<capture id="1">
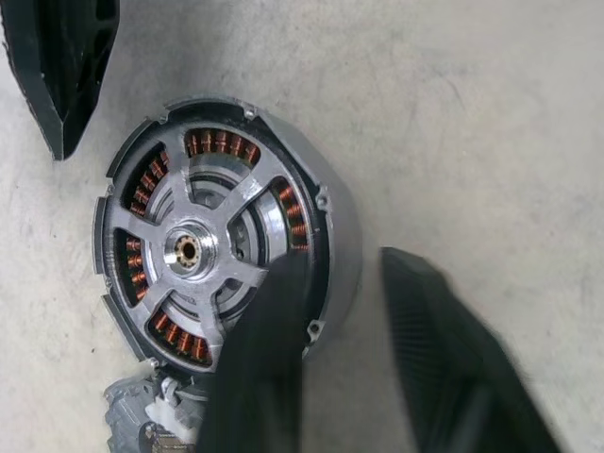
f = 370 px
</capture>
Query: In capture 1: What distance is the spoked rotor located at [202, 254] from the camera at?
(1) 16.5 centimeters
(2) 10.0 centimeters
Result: 2
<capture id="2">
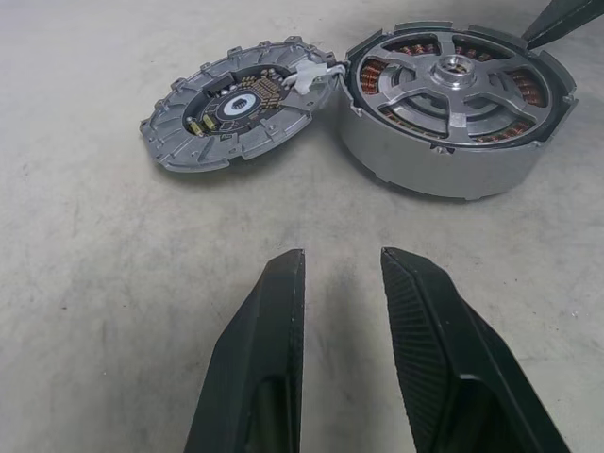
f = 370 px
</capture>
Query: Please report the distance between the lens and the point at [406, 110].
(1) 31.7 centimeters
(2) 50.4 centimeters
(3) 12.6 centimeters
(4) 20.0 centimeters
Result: 3
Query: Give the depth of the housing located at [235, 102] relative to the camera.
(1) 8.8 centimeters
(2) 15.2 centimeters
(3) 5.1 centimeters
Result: 2
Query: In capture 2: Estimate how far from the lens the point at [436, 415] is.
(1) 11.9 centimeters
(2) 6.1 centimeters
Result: 2
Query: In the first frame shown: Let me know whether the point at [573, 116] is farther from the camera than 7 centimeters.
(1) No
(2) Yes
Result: 2
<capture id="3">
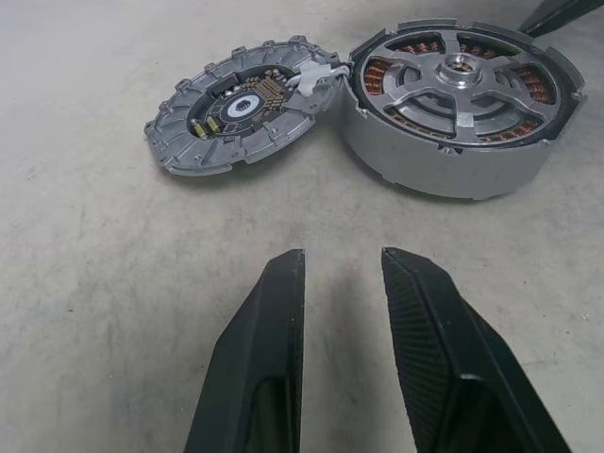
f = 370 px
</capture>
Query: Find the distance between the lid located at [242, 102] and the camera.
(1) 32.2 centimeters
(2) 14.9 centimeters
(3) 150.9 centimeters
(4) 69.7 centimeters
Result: 2
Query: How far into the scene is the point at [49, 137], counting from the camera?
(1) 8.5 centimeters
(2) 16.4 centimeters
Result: 2
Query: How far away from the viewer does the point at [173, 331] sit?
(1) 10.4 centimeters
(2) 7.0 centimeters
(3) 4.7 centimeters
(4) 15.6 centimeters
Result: 1
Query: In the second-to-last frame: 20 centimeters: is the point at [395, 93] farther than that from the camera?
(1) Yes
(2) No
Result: 2
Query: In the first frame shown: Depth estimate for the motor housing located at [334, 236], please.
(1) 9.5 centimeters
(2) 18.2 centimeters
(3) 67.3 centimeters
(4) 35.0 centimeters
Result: 1
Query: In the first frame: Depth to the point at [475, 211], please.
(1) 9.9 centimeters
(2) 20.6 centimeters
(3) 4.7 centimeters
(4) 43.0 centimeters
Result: 1
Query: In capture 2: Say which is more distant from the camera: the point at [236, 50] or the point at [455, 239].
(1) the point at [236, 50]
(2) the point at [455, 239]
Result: 1
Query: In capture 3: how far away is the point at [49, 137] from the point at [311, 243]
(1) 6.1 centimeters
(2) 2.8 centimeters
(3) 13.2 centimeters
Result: 3
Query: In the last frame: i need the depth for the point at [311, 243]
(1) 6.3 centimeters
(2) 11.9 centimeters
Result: 2
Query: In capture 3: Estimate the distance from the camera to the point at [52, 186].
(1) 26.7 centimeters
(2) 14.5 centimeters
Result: 2
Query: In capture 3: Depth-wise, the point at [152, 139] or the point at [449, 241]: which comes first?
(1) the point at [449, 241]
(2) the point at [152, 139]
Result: 1
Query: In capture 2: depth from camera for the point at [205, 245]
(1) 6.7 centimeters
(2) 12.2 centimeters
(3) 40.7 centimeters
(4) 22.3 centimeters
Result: 2
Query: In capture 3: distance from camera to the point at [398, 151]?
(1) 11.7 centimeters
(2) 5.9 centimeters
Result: 1
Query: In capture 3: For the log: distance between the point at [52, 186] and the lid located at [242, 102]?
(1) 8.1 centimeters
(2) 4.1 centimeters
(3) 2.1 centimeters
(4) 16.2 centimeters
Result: 1
